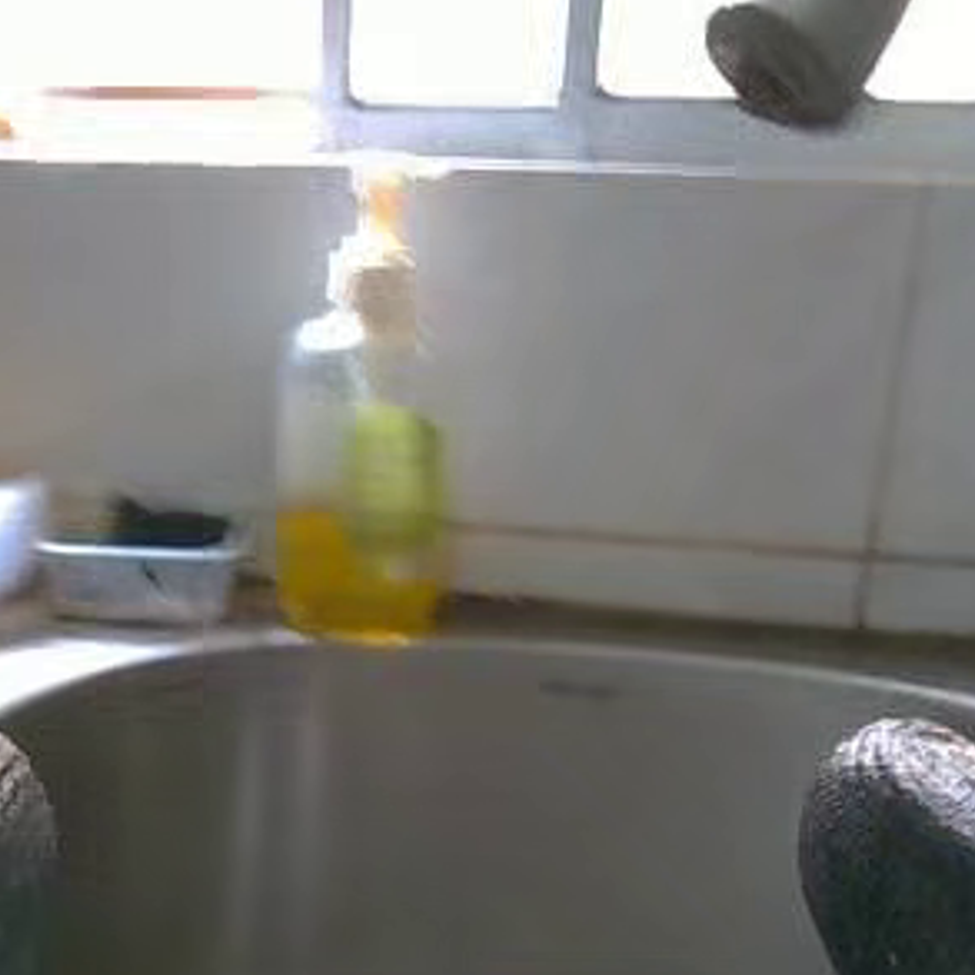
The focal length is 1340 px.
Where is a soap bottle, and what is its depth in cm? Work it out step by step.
Pixel: (357, 430)
Edges: (361, 174), (361, 640)
Apparent size = 640 - 174 = 466 px
Real size ≈ 18.9 cm
Distance from the camera = focal length * real size / apparent size = 1340 * 18.9 / 466 = 54.3 cm
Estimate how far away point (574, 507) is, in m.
0.60
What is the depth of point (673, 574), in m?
0.60
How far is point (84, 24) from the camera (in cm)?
81.6
